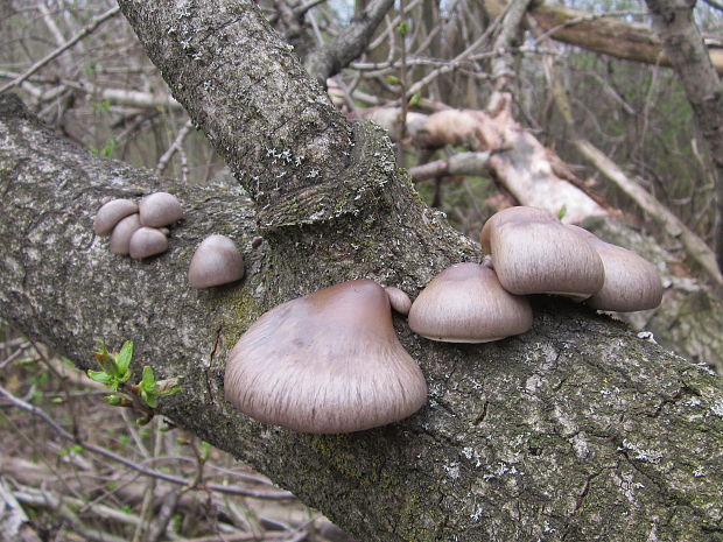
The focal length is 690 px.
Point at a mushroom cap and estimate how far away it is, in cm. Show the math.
Position in the image: (327, 364)
Edges: (226, 371), (411, 359)
Apparent size = sqrt((411 - 226)^2 + (371 - 359)^2) = 185 px
Real size: about 7.0 cm
Depth = focal length * real size / apparent size = 690 * 7.0 / 185 = 26.1 cm
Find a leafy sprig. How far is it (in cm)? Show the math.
Position in the image: (131, 392)
Edges: (93, 354), (158, 401)
Apparent size = sqrt((158 - 93)^2 + (401 - 354)^2) = 80 px
Real size: about 3.6 cm
Depth = focal length * real size / apparent size = 690 * 3.6 / 80 = 31.1 cm
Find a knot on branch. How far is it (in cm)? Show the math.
Position in the image: (338, 187)
Edges: (262, 227), (391, 149)
Apparent size = sqrt((391 - 262)^2 + (227 - 149)^2) = 151 px
Real size: about 6.4 cm
Depth = focal length * real size / apparent size = 690 * 6.4 / 151 = 29.2 cm
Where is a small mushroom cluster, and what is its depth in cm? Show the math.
Position in the image: (138, 224)
Edges: (97, 233), (182, 213)
Apparent size = sqrt((182 - 97)^2 + (233 - 213)^2) = 87 px
Real size: about 4.6 cm
Depth = focal length * real size / apparent size = 690 * 4.6 / 87 = 36.5 cm
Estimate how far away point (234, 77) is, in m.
0.314
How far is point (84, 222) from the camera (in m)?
0.387
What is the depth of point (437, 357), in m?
0.287
